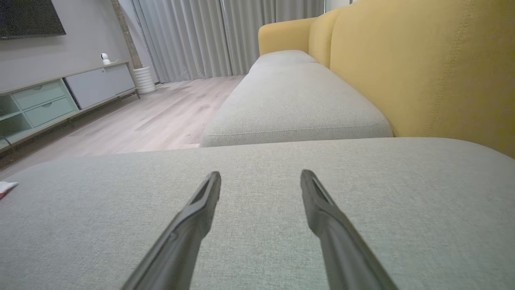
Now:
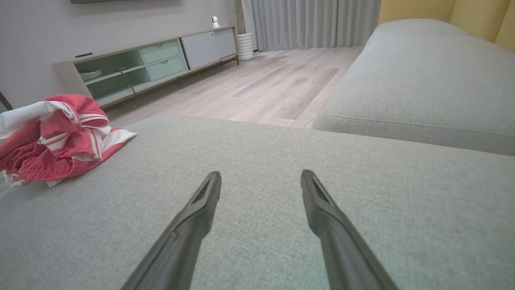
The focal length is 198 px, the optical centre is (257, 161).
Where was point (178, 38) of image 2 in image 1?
[62, 77]
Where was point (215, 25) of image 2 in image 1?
[106, 61]
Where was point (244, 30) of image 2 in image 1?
[140, 65]
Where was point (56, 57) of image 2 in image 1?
out of view
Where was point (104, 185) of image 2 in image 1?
out of view
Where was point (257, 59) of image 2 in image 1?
[159, 91]
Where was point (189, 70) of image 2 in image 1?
[80, 110]
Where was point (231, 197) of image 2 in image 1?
[105, 206]
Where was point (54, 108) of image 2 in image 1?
out of view
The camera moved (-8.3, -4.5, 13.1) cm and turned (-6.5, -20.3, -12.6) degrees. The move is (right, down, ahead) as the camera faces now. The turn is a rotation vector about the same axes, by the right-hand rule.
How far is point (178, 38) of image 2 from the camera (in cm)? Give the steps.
In image 1: (62, 77)
Lens distortion: too large to triangulate
Estimated depth ≈ 197.2 cm
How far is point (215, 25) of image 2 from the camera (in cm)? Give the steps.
In image 1: (106, 61)
Lens distortion: too large to triangulate
Estimated depth ≈ 253.0 cm
